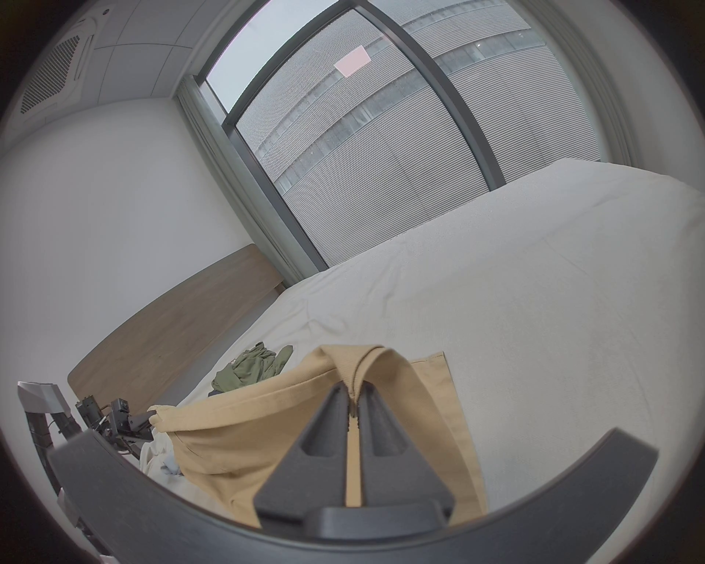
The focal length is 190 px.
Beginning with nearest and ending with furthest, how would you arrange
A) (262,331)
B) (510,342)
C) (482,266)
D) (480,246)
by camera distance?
(510,342), (482,266), (480,246), (262,331)

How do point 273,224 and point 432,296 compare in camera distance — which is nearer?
point 432,296

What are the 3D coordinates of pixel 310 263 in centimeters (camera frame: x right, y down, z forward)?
(-31.6, -14.6, 144.5)

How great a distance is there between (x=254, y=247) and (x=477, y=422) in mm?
1607

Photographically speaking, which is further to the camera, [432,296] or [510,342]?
[432,296]

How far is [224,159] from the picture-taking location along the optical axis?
1.18m

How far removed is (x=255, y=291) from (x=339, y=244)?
2.450 ft

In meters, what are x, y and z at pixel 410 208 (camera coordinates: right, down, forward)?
(0.398, -0.502, 1.202)

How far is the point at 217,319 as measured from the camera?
98.7 centimetres

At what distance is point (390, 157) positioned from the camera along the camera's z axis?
42.55 inches

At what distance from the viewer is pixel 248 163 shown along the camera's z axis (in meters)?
1.31

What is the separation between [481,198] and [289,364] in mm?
1007

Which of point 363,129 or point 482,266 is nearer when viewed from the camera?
point 482,266

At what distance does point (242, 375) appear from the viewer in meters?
0.44

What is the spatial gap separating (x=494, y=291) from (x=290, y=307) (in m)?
0.87

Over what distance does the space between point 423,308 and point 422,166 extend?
1097 millimetres

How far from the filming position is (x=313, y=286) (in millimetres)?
1049

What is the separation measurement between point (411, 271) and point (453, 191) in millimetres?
910

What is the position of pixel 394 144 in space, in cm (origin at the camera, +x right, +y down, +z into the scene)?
(27.3, -87.4, 103.1)

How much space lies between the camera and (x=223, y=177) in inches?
49.51

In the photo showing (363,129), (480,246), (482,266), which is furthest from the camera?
(363,129)

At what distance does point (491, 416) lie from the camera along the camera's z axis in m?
0.13

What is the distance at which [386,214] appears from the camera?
128.5 centimetres
